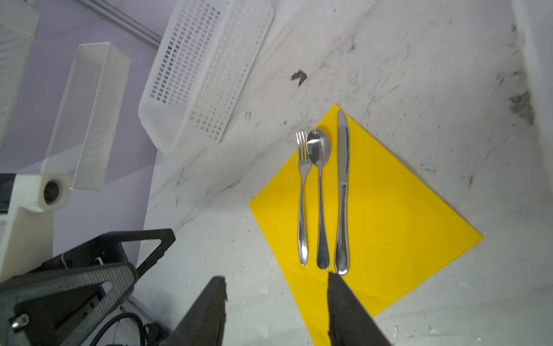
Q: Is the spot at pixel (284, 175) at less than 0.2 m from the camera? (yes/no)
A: no
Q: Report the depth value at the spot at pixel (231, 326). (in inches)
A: 14.1 in
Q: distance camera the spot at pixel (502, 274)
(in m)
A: 0.182 m
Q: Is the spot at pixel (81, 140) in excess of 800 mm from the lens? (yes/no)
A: no
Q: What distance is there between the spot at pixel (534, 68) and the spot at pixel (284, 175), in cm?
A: 25.8 cm
